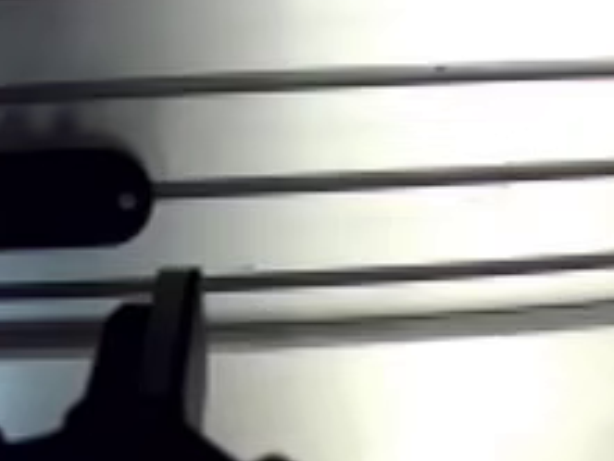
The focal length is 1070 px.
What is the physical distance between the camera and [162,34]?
45.2 centimetres

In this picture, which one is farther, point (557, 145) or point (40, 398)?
point (40, 398)

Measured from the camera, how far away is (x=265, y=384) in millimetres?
528

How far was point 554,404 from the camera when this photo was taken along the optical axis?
0.544 metres

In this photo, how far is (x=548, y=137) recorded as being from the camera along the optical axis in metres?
0.485

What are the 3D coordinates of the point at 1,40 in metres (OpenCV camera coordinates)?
(-0.134, -0.083, 0.448)

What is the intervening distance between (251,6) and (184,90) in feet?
0.160

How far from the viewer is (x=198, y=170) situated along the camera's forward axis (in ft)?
1.581

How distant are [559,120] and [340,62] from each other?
0.106m

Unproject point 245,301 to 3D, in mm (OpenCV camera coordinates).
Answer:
(-29, 34, 516)

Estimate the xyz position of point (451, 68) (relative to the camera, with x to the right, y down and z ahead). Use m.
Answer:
(0.065, -0.073, 0.472)

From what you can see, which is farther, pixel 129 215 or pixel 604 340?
pixel 604 340

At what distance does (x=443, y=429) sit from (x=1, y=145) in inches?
10.42

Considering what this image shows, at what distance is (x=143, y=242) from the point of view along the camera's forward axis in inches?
19.61

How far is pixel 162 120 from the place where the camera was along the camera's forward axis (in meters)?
0.470

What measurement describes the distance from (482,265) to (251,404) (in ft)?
0.440

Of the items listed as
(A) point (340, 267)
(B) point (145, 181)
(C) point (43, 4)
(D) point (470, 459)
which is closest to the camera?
(C) point (43, 4)

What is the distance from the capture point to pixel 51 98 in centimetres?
46.4

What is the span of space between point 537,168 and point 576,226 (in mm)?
37

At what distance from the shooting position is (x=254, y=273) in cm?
51.2

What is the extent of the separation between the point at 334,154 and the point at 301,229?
4.0 cm

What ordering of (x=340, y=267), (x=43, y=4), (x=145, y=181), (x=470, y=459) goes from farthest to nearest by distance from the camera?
(x=470, y=459)
(x=340, y=267)
(x=145, y=181)
(x=43, y=4)
